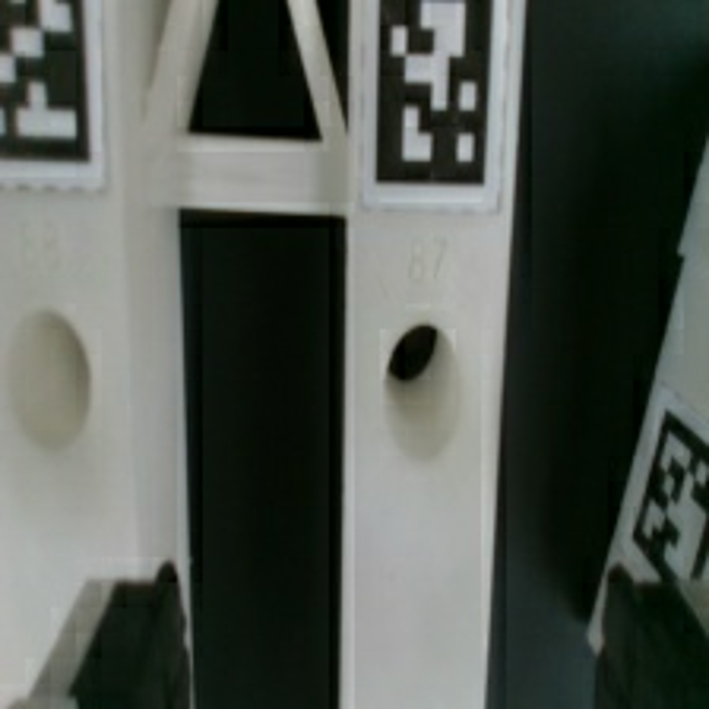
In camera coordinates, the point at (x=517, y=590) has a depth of 5.3 in.
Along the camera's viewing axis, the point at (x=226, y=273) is 4.7 in out.
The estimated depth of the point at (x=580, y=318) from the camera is 4.9 in.
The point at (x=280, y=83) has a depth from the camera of 4.5 in.
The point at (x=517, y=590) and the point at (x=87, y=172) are 4.5 in apart.
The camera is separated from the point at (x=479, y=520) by 3.9 in.
